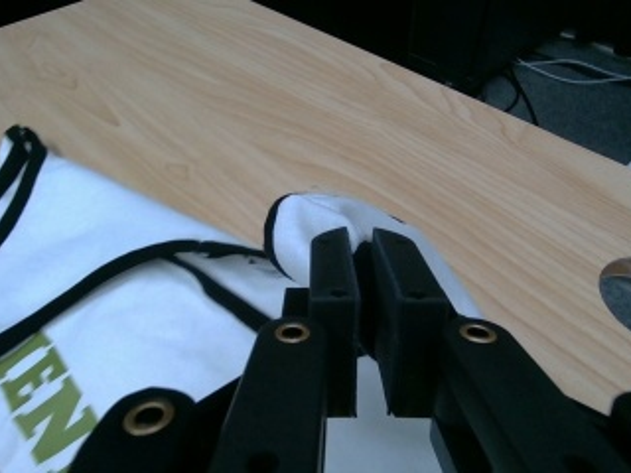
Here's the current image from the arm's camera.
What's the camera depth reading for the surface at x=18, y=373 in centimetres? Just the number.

18.3

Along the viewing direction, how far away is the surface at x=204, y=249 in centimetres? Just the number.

20.8

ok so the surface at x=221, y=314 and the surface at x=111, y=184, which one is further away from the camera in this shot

surface at x=111, y=184

